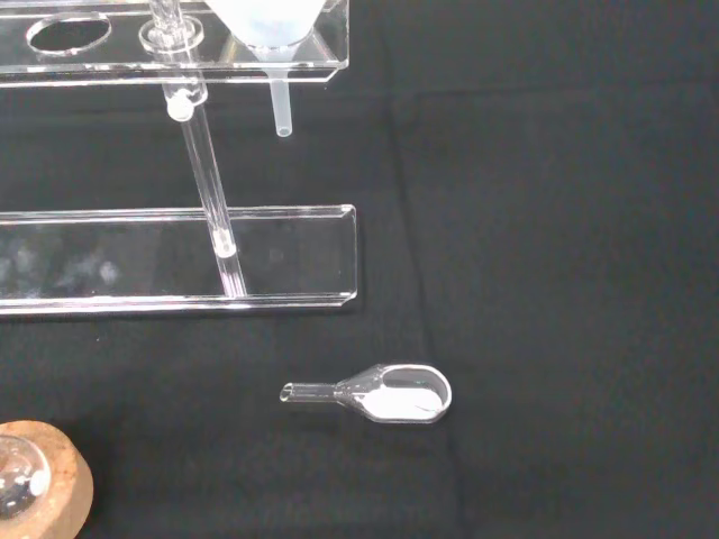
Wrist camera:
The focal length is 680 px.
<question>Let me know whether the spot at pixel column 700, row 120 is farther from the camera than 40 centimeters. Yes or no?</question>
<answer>yes</answer>
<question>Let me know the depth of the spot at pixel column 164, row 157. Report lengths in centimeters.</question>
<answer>60.1 centimeters</answer>
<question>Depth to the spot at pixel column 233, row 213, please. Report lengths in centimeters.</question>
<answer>55.3 centimeters</answer>
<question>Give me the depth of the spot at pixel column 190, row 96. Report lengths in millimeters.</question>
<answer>389 millimeters</answer>
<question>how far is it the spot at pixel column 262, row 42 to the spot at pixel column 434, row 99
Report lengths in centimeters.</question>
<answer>32.3 centimeters</answer>
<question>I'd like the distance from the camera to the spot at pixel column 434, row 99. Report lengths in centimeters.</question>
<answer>65.8 centimeters</answer>
